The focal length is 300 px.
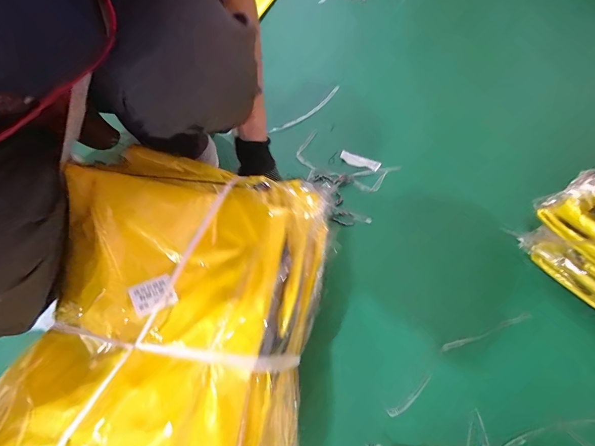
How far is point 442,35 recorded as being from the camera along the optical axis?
0.965 m

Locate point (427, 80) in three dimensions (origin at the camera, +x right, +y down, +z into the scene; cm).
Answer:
(42.2, -46.0, 100.1)

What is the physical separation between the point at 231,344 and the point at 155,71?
25.5 cm

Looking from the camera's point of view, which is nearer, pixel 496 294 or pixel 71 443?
pixel 71 443

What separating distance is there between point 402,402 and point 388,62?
1.019 metres

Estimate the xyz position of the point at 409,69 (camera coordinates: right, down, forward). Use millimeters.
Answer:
(372, -507, 1028)

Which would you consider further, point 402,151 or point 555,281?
point 402,151

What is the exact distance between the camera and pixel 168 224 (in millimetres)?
316

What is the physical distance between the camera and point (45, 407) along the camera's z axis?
0.244 metres

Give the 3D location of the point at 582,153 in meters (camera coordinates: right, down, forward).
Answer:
(0.721, -0.174, 0.773)

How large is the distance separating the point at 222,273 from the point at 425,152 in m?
0.982

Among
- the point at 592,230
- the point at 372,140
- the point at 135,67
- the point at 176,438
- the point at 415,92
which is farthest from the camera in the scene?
the point at 372,140

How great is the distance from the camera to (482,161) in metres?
0.961

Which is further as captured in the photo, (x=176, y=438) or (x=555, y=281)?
(x=555, y=281)

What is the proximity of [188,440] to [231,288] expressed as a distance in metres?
0.126

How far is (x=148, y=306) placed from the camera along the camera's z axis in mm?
290

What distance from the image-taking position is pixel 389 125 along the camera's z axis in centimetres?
111.9

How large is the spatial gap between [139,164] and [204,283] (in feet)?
0.549

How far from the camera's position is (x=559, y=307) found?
463mm

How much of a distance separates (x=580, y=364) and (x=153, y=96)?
0.649 metres

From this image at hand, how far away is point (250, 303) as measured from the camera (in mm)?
289

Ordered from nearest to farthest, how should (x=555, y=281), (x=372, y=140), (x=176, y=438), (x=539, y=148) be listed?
(x=176, y=438) → (x=555, y=281) → (x=539, y=148) → (x=372, y=140)

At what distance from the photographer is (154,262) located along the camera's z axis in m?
0.301
